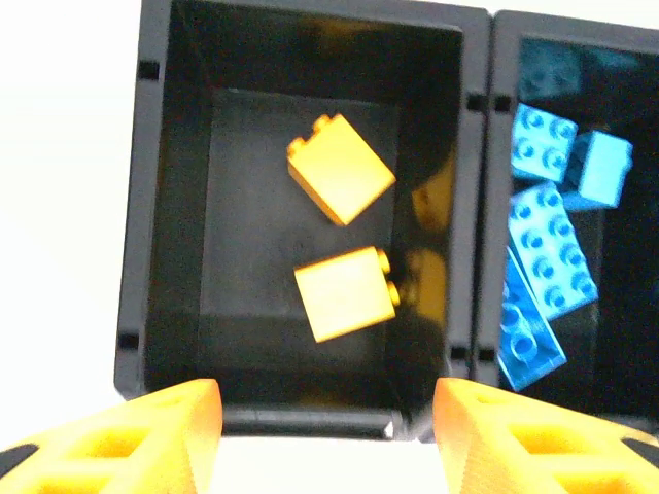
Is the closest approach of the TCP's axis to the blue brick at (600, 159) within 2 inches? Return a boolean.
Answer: false
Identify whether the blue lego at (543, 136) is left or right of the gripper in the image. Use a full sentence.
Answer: With respect to the fingers, the blue lego at (543, 136) is located on the right.
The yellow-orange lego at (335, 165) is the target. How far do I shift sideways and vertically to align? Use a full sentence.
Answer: Before approaching the yellow-orange lego at (335, 165), the arm must first move 0.2 inches to the right and 1.0 inches up.
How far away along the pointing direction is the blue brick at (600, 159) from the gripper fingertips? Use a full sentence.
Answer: Along where the gripper points, the separation between its tips and the blue brick at (600, 159) is 4.9 inches.
